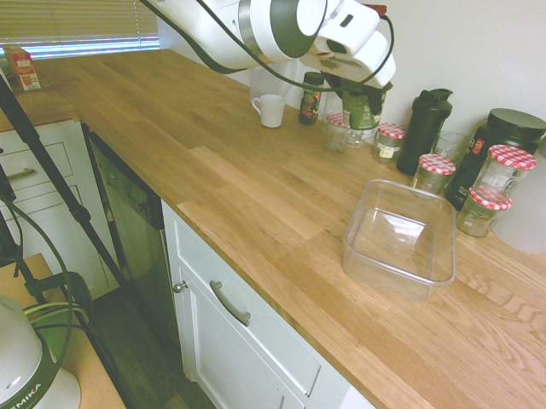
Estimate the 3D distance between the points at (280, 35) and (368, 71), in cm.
17.5
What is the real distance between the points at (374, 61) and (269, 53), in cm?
16.0
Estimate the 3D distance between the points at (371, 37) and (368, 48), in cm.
1.8
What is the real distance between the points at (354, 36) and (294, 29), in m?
0.112
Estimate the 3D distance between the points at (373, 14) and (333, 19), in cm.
5.3
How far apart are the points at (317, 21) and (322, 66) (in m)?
0.188
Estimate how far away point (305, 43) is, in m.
0.397
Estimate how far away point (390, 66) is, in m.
0.487
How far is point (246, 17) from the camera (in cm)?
38.7
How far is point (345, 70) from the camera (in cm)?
53.7
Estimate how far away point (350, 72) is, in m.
0.534
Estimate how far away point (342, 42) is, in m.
0.453
